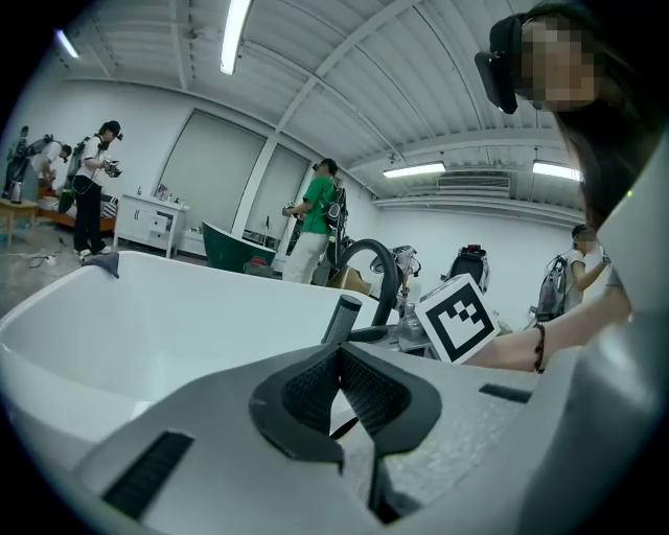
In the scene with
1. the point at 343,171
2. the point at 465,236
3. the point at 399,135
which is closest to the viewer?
the point at 399,135

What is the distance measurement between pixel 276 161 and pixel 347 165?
1494 mm

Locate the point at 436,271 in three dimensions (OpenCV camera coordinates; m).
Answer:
(2.043, 0.101, 2.860)

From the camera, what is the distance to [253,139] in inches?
89.06

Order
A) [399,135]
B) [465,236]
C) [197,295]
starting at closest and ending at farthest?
[197,295] → [399,135] → [465,236]

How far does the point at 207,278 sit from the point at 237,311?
23.6 centimetres

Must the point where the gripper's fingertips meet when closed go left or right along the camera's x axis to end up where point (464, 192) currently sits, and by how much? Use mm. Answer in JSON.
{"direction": "right", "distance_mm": 2249}

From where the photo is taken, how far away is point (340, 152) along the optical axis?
9.234ft

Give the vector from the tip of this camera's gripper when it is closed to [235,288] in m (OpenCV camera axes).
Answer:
(-0.411, 0.039, 0.468)

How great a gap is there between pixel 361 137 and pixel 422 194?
71.58 inches

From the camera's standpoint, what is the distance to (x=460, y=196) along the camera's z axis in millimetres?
2261

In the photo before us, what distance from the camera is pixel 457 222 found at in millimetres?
2647

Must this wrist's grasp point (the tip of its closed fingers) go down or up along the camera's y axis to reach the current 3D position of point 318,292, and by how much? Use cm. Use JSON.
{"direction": "down", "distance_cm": 10.4}

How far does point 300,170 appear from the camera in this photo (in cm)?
296.2

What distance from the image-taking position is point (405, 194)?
349.9 cm

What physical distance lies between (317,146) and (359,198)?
60.93 inches

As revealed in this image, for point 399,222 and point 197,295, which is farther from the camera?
point 399,222

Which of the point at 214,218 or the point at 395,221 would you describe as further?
the point at 395,221

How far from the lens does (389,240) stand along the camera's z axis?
3815mm

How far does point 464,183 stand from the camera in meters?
2.031

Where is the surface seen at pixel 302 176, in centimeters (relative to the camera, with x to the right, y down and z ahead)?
(-67.8, -189.9, 302.0)

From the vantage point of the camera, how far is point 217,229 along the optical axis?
192.6 centimetres

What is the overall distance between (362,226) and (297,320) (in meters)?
3.683

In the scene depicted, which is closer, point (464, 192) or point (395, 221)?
point (464, 192)

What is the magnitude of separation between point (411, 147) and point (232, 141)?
118.58 inches

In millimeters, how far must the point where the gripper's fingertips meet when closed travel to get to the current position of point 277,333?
422

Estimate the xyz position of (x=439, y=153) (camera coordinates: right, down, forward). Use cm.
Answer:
(162.8, -176.5, 187.5)
